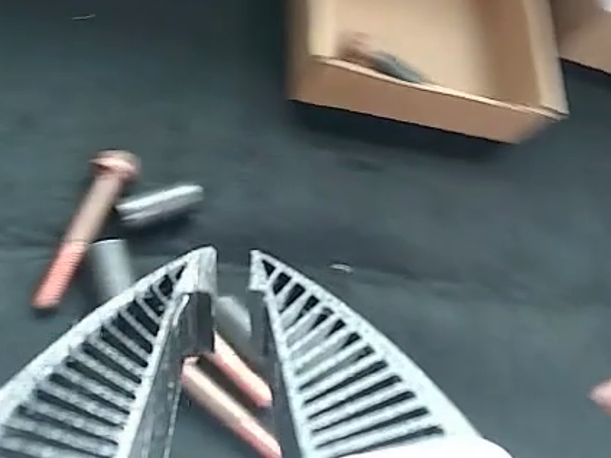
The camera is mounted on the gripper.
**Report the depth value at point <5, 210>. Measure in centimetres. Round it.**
Close to 27 cm.

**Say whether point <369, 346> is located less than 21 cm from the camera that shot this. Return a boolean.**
True

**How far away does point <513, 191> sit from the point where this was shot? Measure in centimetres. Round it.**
Somewhere near 39 cm.

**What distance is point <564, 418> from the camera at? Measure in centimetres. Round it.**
Somewhere near 35 cm.

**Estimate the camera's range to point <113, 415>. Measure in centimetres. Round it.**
Looks like 9 cm.

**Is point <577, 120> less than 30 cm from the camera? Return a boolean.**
False

